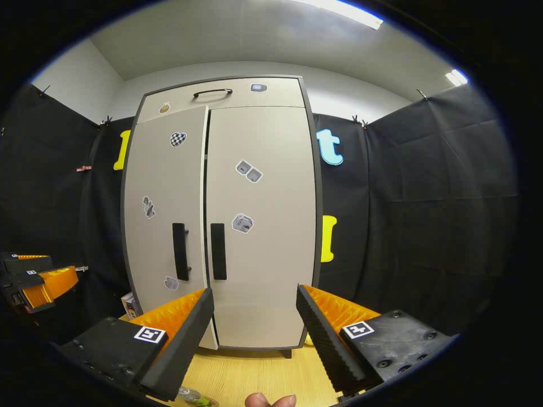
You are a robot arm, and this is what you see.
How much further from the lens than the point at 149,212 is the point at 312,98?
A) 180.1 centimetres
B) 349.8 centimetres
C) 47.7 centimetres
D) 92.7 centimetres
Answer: D) 92.7 centimetres
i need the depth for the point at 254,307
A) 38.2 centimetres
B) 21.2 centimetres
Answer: A) 38.2 centimetres
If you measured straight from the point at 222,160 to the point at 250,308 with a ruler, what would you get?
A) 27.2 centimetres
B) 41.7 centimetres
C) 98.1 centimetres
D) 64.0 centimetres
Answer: B) 41.7 centimetres
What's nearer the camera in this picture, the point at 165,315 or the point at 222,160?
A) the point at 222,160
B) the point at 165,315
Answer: B) the point at 165,315
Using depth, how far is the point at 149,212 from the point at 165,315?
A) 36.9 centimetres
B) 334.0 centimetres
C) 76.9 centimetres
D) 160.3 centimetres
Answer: A) 36.9 centimetres
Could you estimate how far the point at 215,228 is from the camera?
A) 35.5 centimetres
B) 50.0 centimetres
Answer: A) 35.5 centimetres
